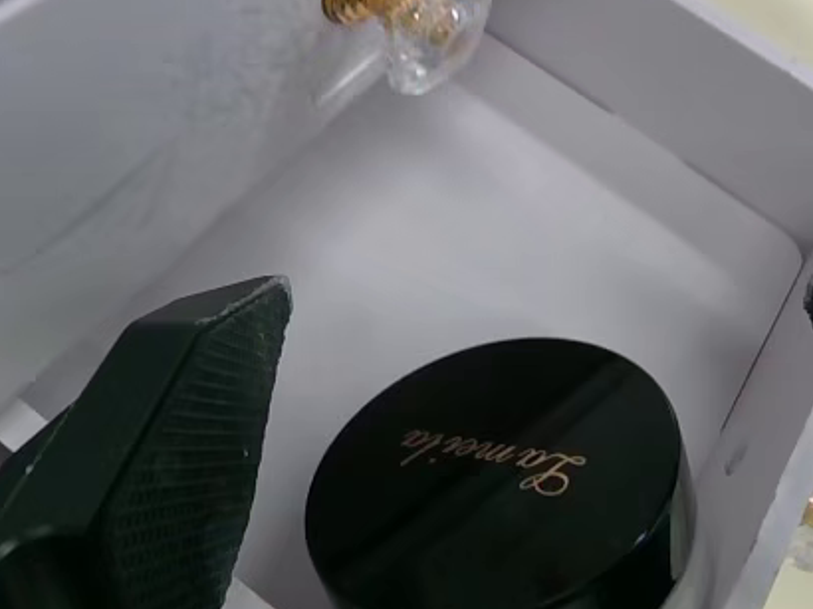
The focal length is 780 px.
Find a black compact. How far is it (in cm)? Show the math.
Location: (500, 510)
Edges: (316, 571), (686, 465)
Size in pixels = √((686 − 316)² + (571 − 465)²) = 385 px
Actual size ≈ 4.3 cm
Depth = focal length × actual size / size in pixels = 780 × 4.3 / 385 = 8.7 cm
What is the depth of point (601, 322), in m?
0.167
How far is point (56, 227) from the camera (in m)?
0.079
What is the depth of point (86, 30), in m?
0.068
